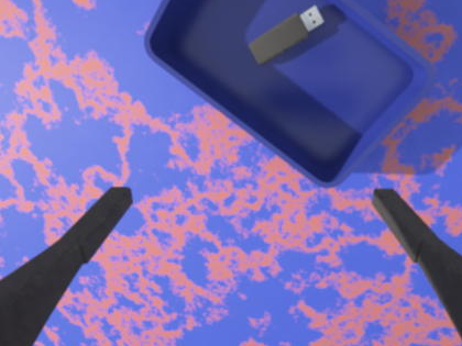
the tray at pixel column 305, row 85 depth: 0.215 m
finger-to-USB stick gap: 0.121 m
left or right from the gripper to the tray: Right
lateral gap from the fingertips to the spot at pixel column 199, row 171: Left: 0.048 m
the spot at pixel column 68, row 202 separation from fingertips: 0.248 m
